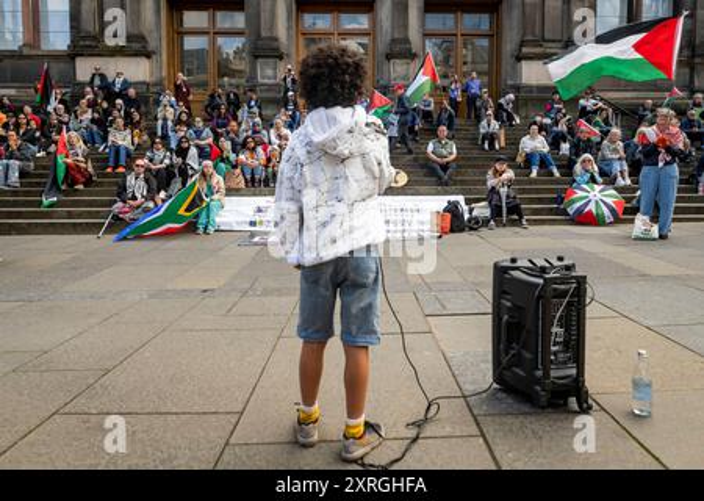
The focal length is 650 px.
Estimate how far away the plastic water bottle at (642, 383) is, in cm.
362.1
